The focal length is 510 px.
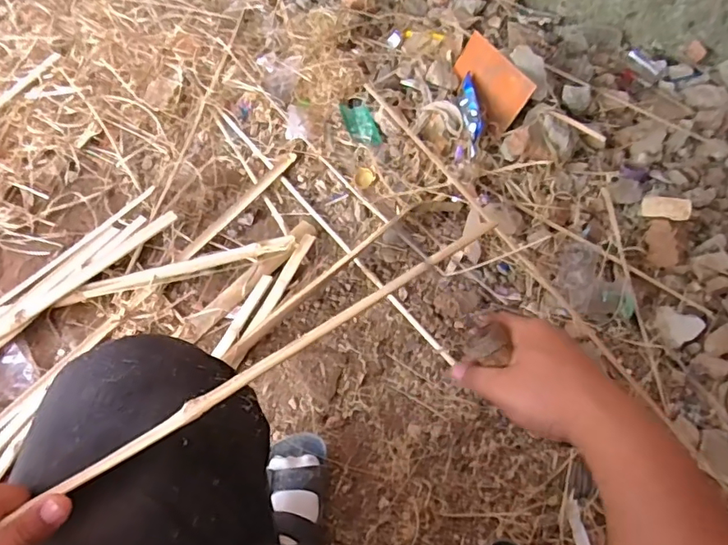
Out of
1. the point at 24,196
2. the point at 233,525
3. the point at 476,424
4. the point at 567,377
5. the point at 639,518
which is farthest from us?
the point at 24,196

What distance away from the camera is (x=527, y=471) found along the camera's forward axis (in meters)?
0.759

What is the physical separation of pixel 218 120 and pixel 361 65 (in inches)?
12.78

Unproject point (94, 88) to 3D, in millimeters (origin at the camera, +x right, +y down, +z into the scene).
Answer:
(-566, -388, 1074)

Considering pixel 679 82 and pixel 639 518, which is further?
pixel 679 82

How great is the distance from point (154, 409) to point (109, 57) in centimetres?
102.0

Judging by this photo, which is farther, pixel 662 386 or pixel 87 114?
pixel 87 114

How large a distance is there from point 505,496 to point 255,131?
826 mm

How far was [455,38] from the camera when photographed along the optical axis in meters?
1.181

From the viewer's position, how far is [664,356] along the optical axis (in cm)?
84.8

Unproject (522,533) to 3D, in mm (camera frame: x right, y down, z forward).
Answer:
(218, 360, 705)

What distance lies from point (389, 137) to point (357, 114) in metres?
0.085

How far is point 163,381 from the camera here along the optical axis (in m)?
0.379

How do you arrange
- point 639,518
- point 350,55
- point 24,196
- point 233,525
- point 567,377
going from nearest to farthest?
point 639,518 → point 567,377 → point 233,525 → point 24,196 → point 350,55

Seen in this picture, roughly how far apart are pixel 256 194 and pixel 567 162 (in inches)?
24.08

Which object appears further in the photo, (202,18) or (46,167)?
(202,18)

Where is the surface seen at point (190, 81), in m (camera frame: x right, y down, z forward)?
(-0.373, -0.410, 1.097)

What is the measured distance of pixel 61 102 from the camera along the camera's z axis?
1.063 meters

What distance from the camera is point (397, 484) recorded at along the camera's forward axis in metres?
0.750

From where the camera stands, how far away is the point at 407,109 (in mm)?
1045

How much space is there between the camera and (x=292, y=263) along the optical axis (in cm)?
91.4

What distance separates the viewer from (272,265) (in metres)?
0.917

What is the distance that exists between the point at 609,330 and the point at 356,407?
465mm
